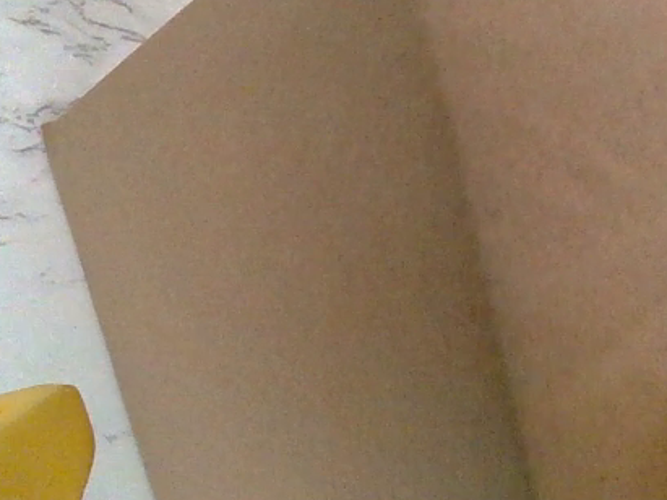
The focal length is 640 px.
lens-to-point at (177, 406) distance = 16 centimetres.
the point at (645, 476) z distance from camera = 8 centimetres.
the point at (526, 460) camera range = 7 centimetres.
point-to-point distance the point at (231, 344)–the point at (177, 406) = 4 centimetres.
